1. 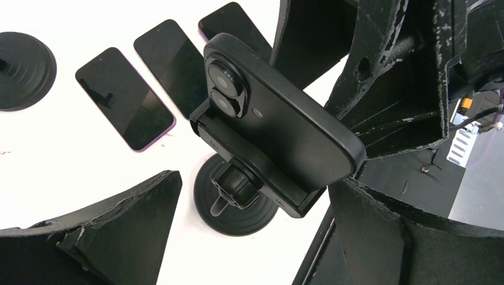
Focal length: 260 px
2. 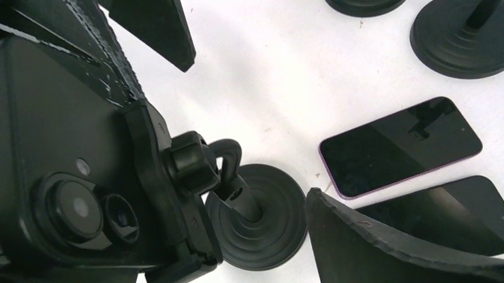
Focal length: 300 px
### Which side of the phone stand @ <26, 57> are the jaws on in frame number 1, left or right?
Right

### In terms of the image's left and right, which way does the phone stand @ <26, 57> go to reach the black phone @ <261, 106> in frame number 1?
Right

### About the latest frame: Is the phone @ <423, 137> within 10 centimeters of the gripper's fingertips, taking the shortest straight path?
No

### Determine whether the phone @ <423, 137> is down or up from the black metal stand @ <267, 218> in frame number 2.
Up

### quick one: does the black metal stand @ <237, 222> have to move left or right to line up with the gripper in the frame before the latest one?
Right

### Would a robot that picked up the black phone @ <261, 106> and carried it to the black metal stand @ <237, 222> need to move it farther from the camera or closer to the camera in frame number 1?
Farther

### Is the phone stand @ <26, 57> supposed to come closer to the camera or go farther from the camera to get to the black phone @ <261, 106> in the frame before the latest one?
Closer

